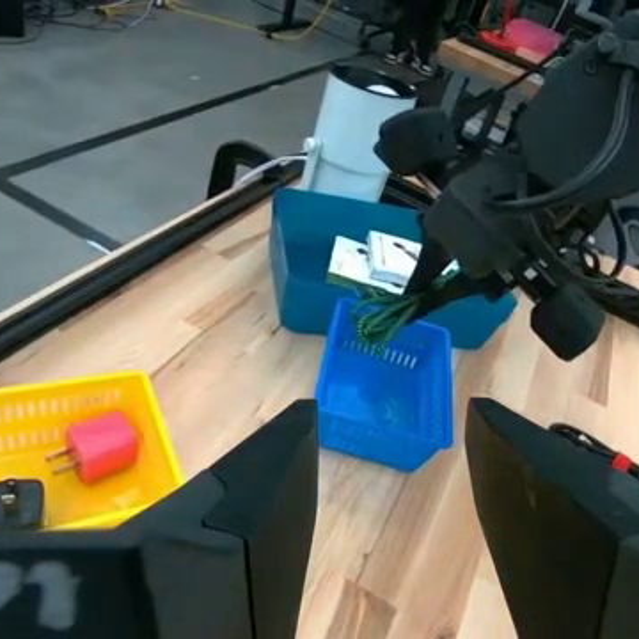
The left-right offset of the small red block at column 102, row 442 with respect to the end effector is 18 centimetres to the left.
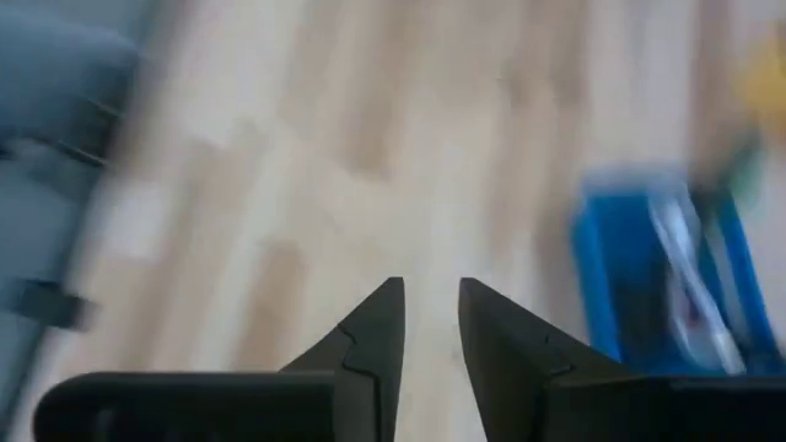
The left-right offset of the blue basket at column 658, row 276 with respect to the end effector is 19 centimetres to the right.
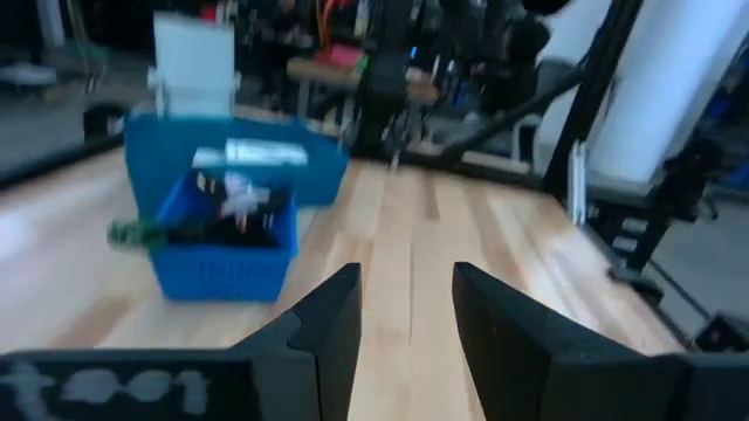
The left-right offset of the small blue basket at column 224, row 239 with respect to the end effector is 14 centimetres to the left.
